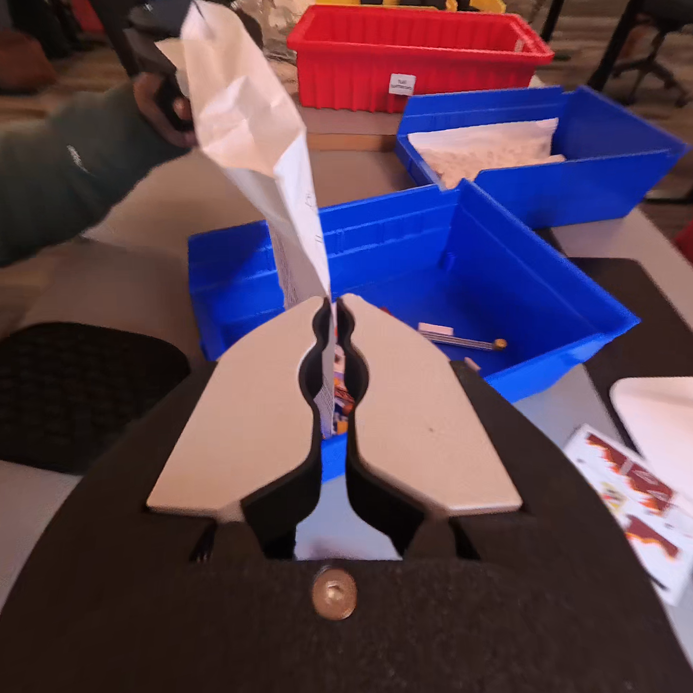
deeper object, the point at (238, 364) vs the point at (71, 360): point at (71, 360)
deeper object, the point at (690, 41) vs the point at (692, 480): point at (690, 41)
deeper object, the point at (540, 434) vs the point at (14, 294): point at (14, 294)
the point at (380, 244) camera depth (cm): 39.8
Euclidean distance the point at (540, 434) to the point at (238, 364) (cm): 6.8
